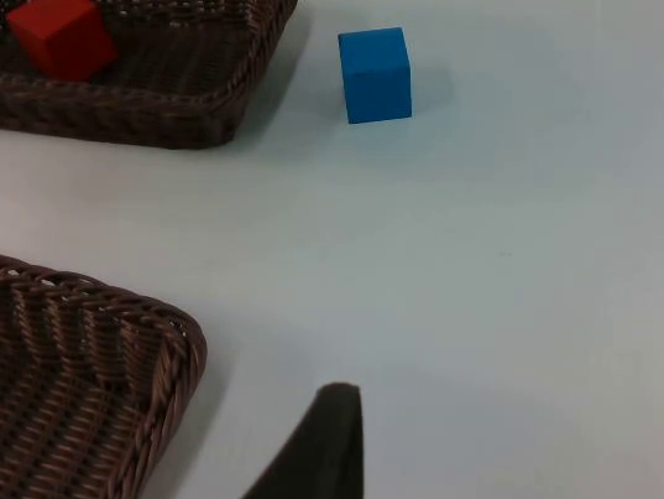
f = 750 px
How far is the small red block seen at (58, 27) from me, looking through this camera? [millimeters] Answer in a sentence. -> The small red block seen at (58, 27) sits about 560 mm away.
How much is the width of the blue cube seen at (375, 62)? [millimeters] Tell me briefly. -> roughly 49 mm
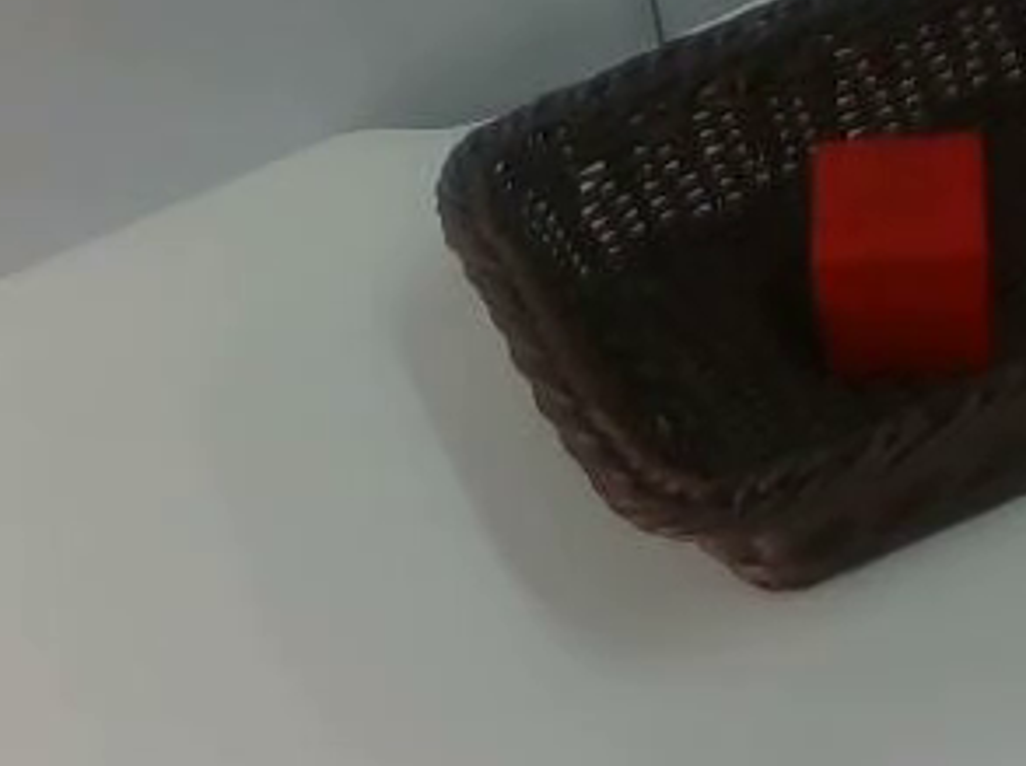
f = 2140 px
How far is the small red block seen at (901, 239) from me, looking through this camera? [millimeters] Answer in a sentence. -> The small red block seen at (901, 239) sits about 598 mm away.
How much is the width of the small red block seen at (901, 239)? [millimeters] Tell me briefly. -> roughly 48 mm
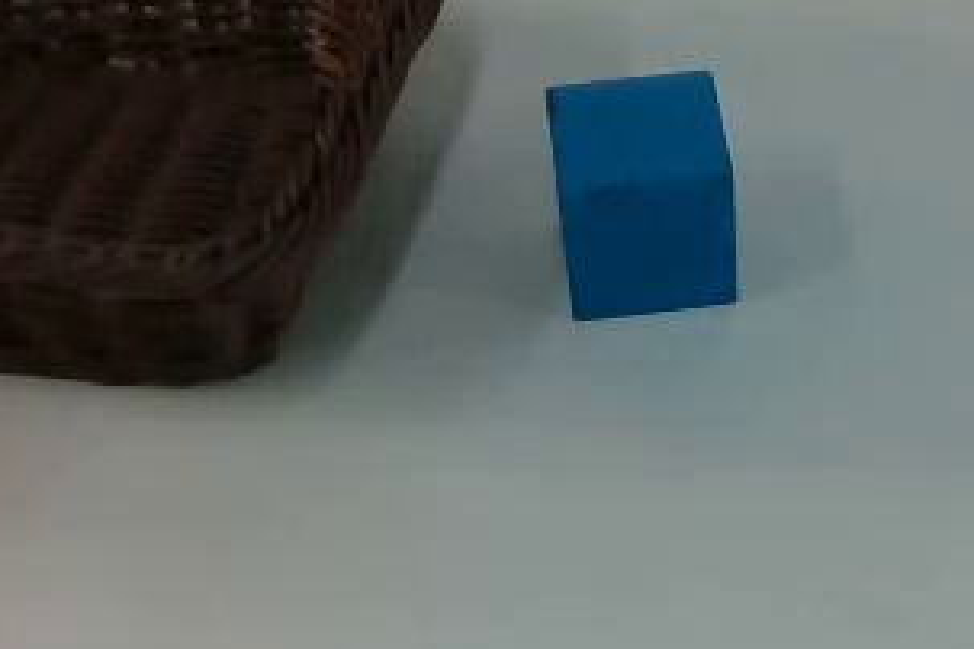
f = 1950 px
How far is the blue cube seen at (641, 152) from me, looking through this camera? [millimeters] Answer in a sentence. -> The blue cube seen at (641, 152) sits about 554 mm away.
